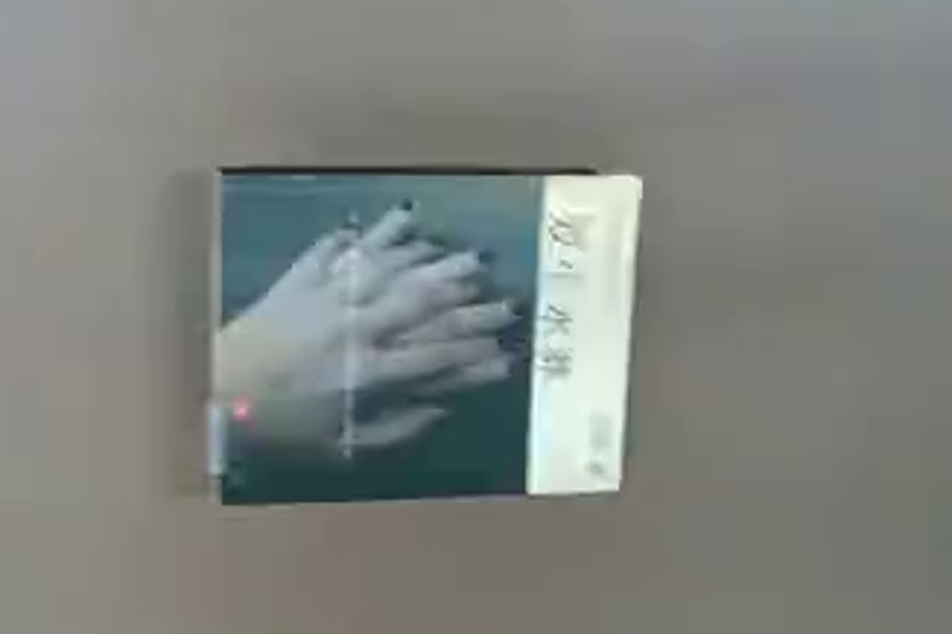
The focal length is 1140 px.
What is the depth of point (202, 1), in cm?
53.2
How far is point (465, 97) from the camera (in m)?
0.554
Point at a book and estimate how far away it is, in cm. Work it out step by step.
Pixel: (421, 328)
Edges: (214, 337), (629, 337)
Apparent size = 629 - 214 = 415 px
Real size ~ 20.9 cm
Distance = focal length * real size / apparent size = 1140 * 20.9 / 415 = 57.4 cm
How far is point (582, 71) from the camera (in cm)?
55.6
